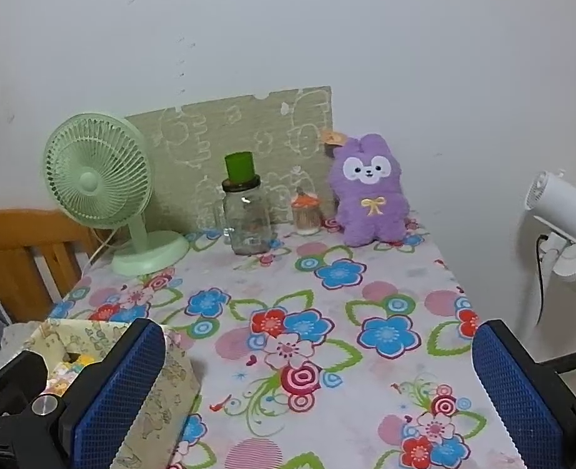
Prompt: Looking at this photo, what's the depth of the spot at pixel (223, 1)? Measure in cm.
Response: 66.1 cm

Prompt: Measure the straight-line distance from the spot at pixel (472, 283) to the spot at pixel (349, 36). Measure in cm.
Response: 66.3 cm

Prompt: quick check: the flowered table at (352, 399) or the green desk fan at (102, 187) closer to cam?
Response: The flowered table

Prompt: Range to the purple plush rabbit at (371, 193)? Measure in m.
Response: 0.684 m

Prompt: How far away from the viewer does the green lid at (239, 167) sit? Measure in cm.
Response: 67.4 cm

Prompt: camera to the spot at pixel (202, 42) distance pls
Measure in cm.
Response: 69.8 cm

